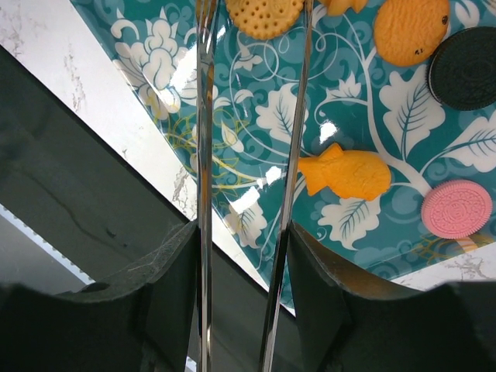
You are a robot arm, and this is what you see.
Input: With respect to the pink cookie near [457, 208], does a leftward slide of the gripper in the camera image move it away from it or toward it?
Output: away from it
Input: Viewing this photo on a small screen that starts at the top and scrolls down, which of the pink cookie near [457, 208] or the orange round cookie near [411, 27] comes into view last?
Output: the pink cookie
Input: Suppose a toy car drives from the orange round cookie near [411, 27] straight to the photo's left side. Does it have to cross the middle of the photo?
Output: yes
